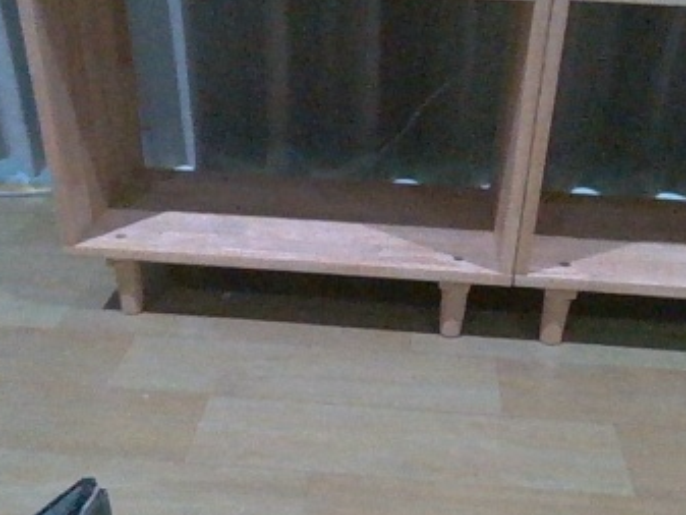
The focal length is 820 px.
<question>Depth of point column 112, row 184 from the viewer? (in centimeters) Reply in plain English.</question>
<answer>Seen from the camera, point column 112, row 184 lies at a depth of 126.2 centimeters.</answer>
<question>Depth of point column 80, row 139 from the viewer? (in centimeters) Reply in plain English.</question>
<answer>Seen from the camera, point column 80, row 139 lies at a depth of 114.6 centimeters.</answer>
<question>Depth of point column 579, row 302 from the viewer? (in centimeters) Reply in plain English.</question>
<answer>Seen from the camera, point column 579, row 302 lies at a depth of 119.6 centimeters.</answer>
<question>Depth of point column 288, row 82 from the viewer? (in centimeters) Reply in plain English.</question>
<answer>Seen from the camera, point column 288, row 82 lies at a depth of 136.4 centimeters.</answer>
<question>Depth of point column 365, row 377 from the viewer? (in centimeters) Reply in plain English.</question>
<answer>Seen from the camera, point column 365, row 377 lies at a depth of 102.6 centimeters.</answer>
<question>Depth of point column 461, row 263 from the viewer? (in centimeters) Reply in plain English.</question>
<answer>Seen from the camera, point column 461, row 263 lies at a depth of 110.8 centimeters.</answer>
